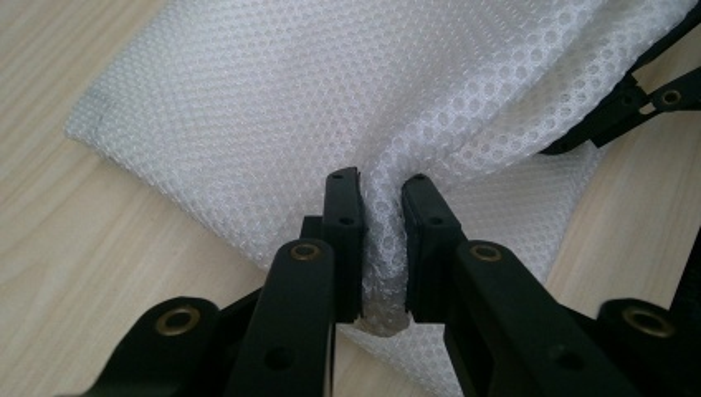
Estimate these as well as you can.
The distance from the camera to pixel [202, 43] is 17.4 centimeters.
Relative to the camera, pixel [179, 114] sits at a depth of 16.3 centimeters.
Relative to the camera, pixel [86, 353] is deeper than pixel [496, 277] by 7.6 centimeters.
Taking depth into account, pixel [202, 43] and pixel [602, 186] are 20.6 centimeters apart.
